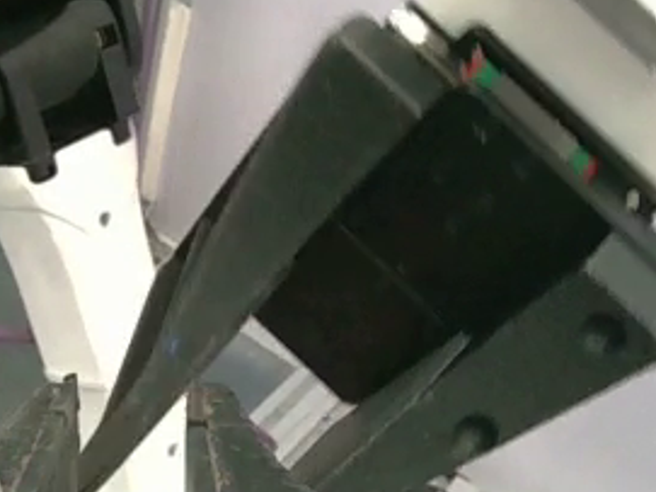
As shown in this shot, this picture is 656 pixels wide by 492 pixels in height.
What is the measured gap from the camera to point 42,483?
0.10 meters

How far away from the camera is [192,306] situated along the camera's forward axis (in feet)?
0.69

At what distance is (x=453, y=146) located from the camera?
0.20m

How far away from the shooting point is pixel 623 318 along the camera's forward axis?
19.1 cm

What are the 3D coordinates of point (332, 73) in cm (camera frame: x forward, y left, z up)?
(19.2, 0.0, 3.1)

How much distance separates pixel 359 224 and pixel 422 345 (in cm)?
3.0

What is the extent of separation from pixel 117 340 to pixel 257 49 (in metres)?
0.34

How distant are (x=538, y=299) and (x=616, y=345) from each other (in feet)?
0.05

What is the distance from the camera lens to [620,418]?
28.43 inches

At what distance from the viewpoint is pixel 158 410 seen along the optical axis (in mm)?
214

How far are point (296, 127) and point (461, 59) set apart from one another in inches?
1.29

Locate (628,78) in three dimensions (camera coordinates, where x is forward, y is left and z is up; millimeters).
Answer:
(192, -51, 29)

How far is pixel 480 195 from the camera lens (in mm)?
205

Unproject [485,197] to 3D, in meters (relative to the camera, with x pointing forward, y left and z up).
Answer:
(0.205, -0.029, 0.009)

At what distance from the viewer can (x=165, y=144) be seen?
0.83 metres

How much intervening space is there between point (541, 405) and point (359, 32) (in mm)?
77

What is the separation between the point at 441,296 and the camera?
8.71 inches

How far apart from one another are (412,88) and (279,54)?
0.56 m
